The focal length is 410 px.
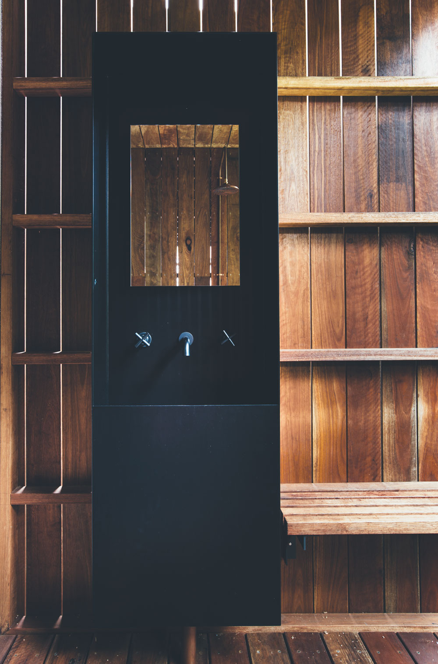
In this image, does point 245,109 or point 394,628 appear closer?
point 245,109

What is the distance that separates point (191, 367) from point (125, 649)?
1.15m

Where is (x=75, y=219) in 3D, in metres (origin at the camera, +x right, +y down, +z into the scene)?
(-0.58, -0.46, 1.66)

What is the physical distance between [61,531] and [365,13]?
2620mm

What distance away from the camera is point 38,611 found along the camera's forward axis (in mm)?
1729

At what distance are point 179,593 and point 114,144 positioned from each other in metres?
1.49

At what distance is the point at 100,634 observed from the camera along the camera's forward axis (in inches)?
64.8

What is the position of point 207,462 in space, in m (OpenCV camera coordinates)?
(-0.04, 0.42, 1.29)

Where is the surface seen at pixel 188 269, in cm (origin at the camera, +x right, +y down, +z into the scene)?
(-10, -21, 137)

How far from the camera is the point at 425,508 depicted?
1533mm

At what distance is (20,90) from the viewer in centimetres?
170

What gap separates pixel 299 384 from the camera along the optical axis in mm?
1782

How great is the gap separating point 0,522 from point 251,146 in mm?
1733

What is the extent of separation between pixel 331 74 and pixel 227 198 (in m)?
0.91

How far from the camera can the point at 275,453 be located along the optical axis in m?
1.29

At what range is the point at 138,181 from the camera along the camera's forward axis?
138cm

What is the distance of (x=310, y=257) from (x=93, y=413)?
111 centimetres

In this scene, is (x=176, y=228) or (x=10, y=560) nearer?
(x=176, y=228)

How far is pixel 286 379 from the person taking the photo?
1778mm

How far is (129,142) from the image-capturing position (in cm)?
139

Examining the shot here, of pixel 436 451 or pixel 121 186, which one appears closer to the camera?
pixel 121 186
